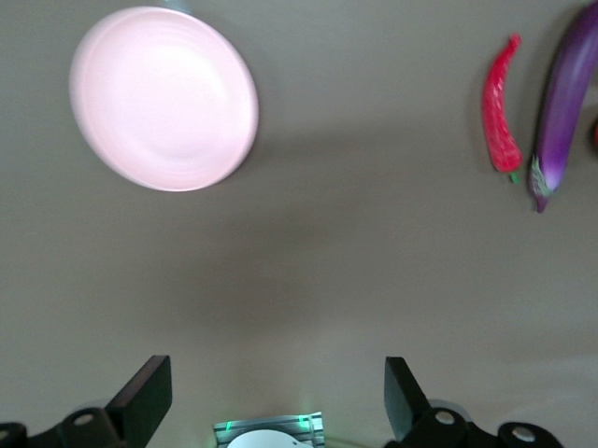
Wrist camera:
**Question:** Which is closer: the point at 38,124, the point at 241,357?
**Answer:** The point at 38,124

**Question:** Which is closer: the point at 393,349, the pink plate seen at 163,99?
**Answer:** The pink plate seen at 163,99

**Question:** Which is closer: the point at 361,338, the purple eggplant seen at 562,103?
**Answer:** The purple eggplant seen at 562,103

